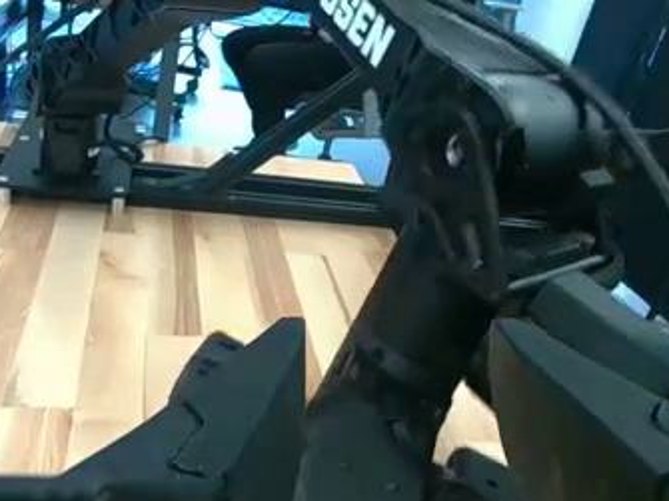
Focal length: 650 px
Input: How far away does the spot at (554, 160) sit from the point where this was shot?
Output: 24.5 cm
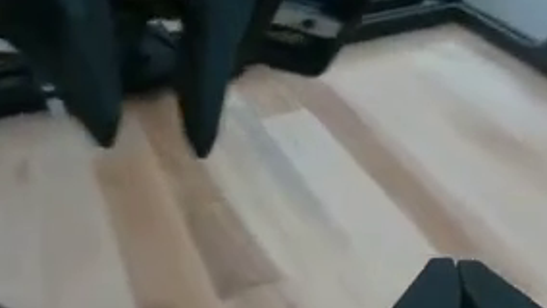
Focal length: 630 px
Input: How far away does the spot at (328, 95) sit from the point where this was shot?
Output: 56.6 cm
